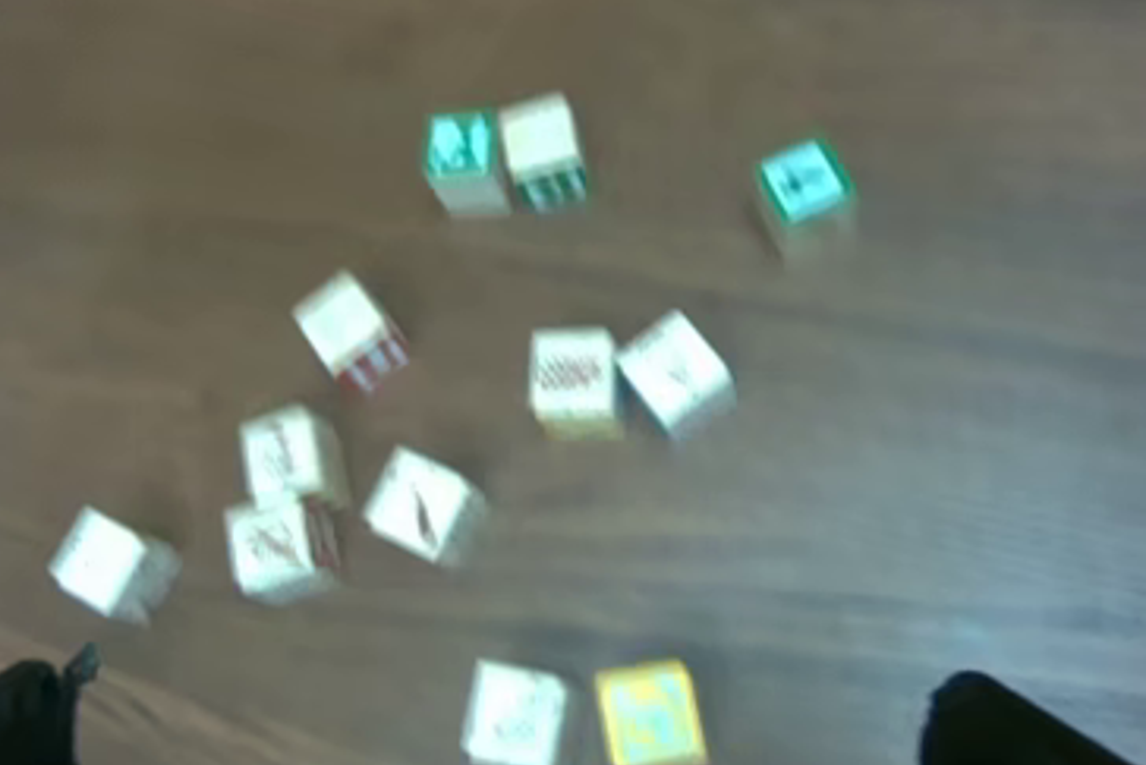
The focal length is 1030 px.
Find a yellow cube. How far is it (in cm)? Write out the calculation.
Pixel: (643, 694)
Edges: (607, 729), (696, 711)
Size in pixels = sqrt((696 - 607)^2 + (729 - 711)^2) = 91 px
Physical size: about 3.0 cm
Distance = focal length * physical size / size in pixels = 1030 * 3.0 / 91 = 34.0 cm
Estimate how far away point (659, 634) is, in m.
0.368
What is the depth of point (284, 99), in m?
0.509
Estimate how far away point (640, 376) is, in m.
0.373
